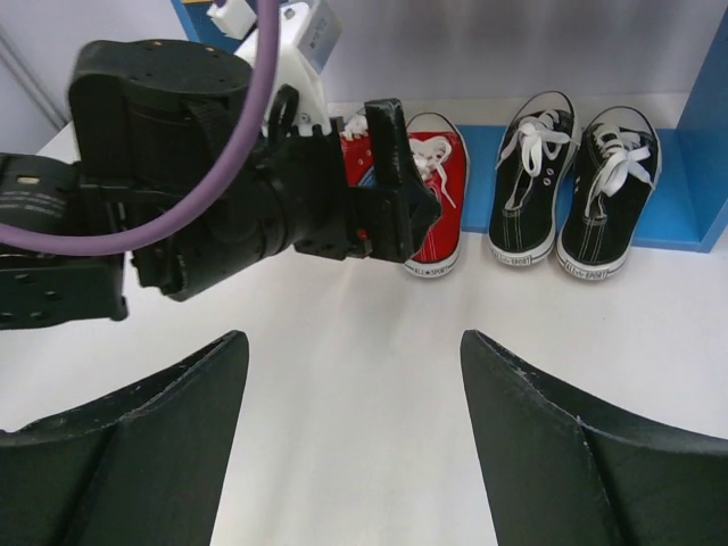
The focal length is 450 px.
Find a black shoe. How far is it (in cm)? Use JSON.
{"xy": [620, 156], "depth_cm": 41.8}
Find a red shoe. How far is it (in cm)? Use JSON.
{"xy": [436, 139], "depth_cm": 53.7}
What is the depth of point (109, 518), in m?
0.067
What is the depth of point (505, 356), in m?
0.117
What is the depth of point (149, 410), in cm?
8.1
